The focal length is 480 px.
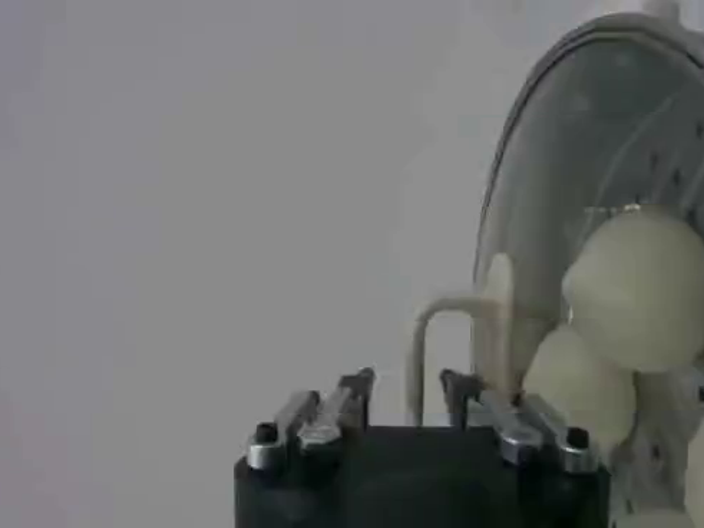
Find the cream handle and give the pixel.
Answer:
(425, 323)

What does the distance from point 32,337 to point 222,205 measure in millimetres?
256

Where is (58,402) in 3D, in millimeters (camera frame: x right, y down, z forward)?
(-323, 153, 544)

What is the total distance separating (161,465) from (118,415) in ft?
0.240

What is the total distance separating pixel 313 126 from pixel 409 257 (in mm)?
174

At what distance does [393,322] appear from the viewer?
51.9cm

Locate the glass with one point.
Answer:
(561,131)

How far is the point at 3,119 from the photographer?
53.4 centimetres

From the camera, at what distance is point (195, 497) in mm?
539

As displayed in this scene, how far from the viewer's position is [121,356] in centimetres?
53.6

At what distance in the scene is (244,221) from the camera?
1.712 ft

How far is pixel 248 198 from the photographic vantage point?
52.0 centimetres

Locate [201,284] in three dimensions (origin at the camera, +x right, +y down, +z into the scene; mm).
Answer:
(-162, 23, 527)

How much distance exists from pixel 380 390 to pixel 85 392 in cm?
32.5

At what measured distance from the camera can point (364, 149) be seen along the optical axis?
51.1cm

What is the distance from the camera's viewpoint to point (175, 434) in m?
0.537
